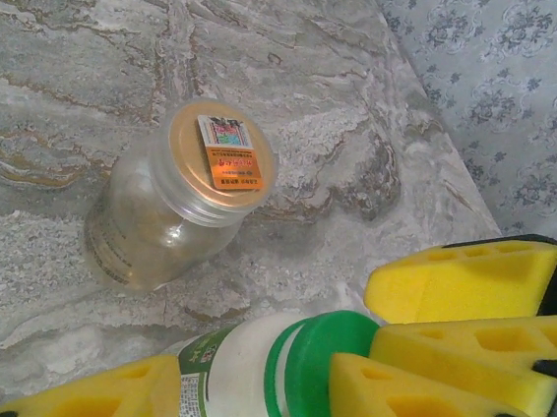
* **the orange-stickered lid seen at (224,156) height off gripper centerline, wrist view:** up 0.04 m
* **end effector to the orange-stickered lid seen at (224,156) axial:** 0.05 m
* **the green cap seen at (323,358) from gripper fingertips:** 0.02 m
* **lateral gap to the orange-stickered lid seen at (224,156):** left 0.01 m
